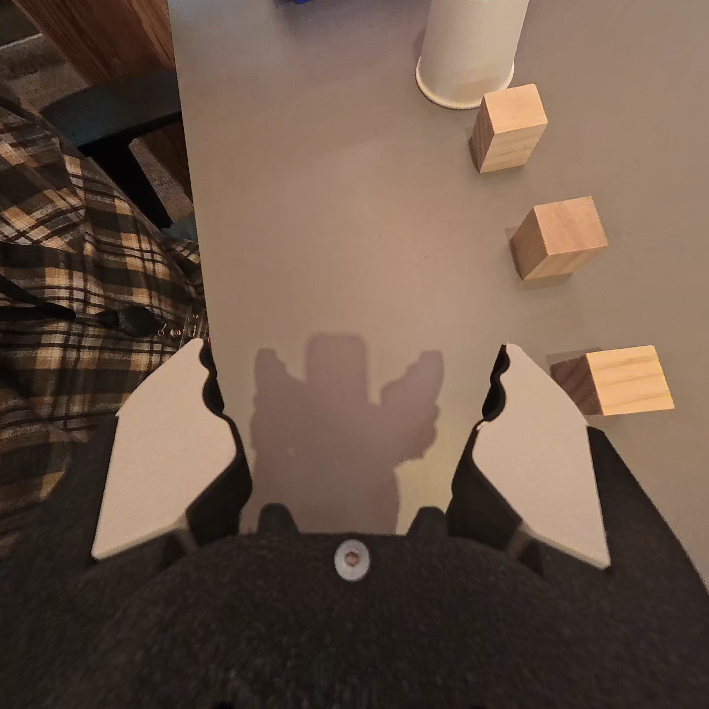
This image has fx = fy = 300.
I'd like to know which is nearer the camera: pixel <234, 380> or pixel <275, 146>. Looks like pixel <234, 380>.
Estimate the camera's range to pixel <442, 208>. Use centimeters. Around 25.8 centimetres.
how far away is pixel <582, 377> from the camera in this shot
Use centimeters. It's 19.1 centimetres away.
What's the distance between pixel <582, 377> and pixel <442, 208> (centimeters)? I'd say 17.1 centimetres.
